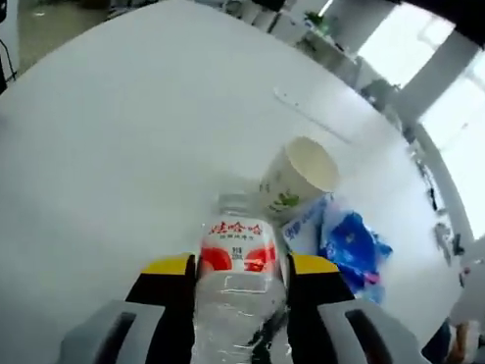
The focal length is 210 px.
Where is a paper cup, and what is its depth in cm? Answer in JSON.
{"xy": [294, 173], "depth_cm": 18.1}
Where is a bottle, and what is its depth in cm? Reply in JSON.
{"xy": [239, 288], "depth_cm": 8.0}
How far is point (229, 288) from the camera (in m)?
0.080
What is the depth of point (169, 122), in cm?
25.4
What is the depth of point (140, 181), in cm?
19.5
